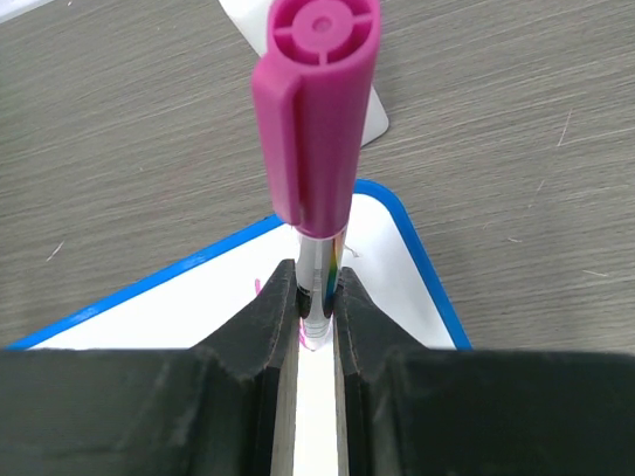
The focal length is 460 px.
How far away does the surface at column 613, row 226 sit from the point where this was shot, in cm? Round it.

26

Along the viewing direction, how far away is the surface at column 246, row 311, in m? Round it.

0.10

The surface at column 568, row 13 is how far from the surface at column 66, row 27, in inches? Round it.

20

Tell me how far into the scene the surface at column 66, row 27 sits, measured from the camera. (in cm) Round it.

52

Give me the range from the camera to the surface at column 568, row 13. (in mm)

306

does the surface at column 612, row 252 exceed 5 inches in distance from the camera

Yes

